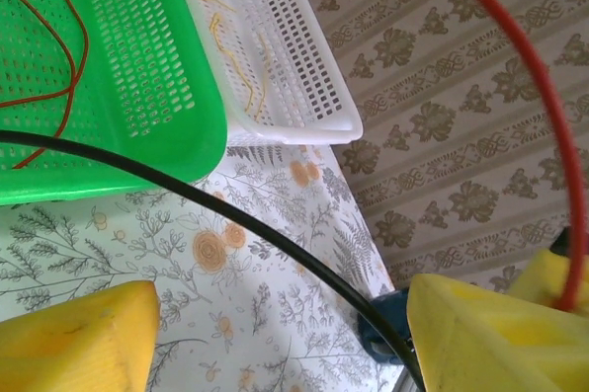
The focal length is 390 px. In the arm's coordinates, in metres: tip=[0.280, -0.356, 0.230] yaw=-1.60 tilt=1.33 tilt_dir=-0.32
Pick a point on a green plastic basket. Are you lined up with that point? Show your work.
Green plastic basket: pixel (148, 103)
Where the gripper would land if lowered straight down: left of the picture
Error right in the picture ≈ 0.014 m
Error up in the picture ≈ 0.210 m
Picture right, in the arm's axes = (cos(yaw), sin(yaw)) = (cos(-1.60), sin(-1.60)) = (-0.029, -1.000)
Picture up, in the arm's axes = (-sin(yaw), cos(yaw)) = (1.000, -0.029)
Move = error right × picture right + error up × picture up = 0.014 × (-0.029, -1.000) + 0.210 × (1.000, -0.029) = (0.210, -0.020) m
Target = tip + move = (0.280, -0.356) + (0.210, -0.020) = (0.490, -0.376) m
Distance to move = √(0.210² + (-0.020)²) = 0.211 m
Lined up (within 0.02 m)? 0.211 ≥ 0.02, so no
